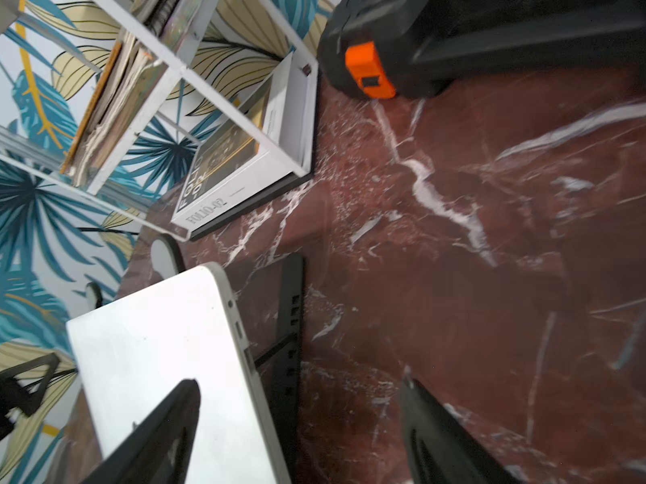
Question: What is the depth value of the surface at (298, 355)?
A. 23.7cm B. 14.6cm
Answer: A

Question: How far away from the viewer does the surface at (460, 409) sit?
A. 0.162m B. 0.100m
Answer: A

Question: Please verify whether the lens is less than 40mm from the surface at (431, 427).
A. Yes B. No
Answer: B

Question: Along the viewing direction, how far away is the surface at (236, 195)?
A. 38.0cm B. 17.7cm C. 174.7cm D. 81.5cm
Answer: A

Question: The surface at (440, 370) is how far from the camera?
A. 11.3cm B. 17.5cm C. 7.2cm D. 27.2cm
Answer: B

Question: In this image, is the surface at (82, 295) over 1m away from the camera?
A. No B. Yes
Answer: A

